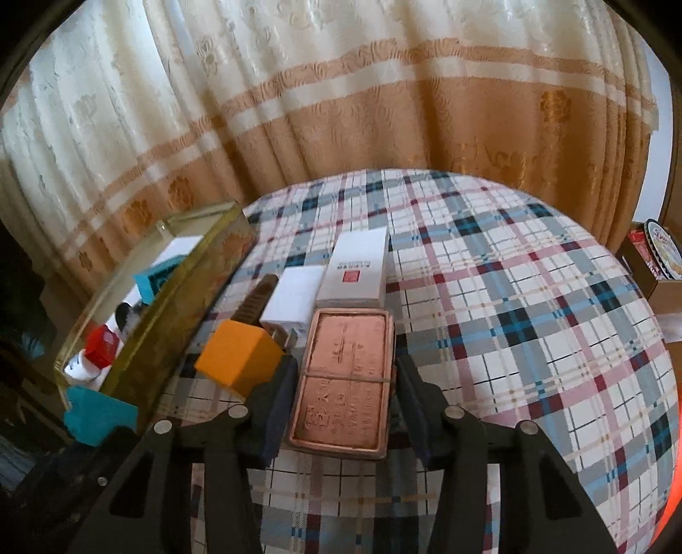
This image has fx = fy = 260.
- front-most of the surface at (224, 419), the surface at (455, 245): The surface at (224, 419).
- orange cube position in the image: (238, 358)
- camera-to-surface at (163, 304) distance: 179 millimetres.
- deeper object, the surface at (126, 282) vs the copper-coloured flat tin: The surface at (126, 282).
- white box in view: Yes.
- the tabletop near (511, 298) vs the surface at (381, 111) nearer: The tabletop near (511, 298).
